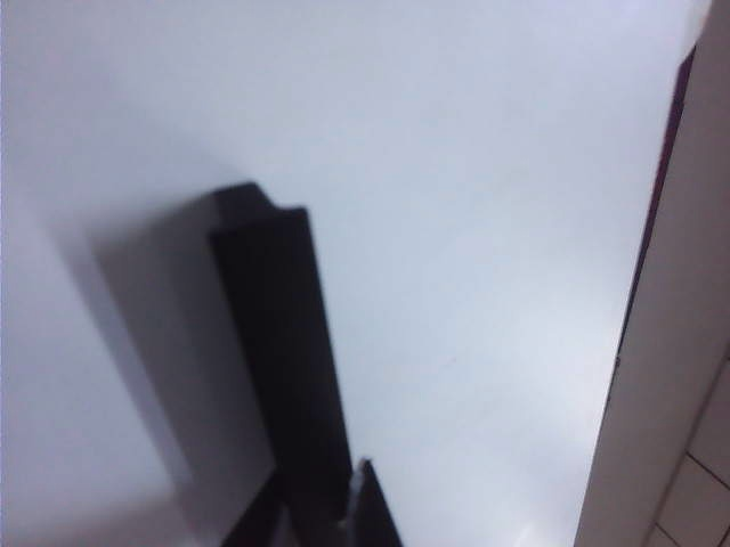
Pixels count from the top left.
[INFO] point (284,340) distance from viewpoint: 9 cm.
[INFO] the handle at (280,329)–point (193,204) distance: 3 cm.
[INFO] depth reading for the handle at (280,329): 8 cm.
